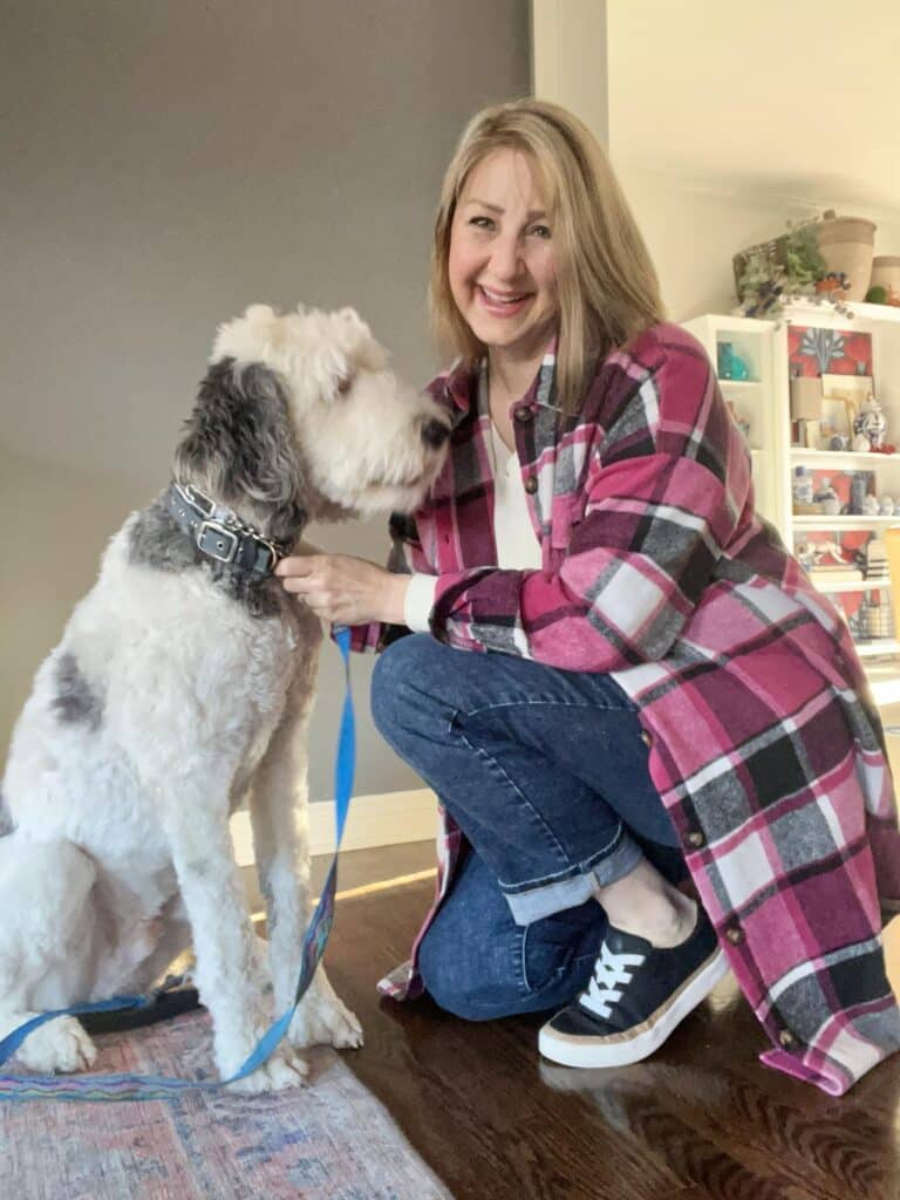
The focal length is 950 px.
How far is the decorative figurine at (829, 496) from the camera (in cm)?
681.2
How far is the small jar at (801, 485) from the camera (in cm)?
675.8
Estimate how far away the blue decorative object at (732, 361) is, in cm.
632.0
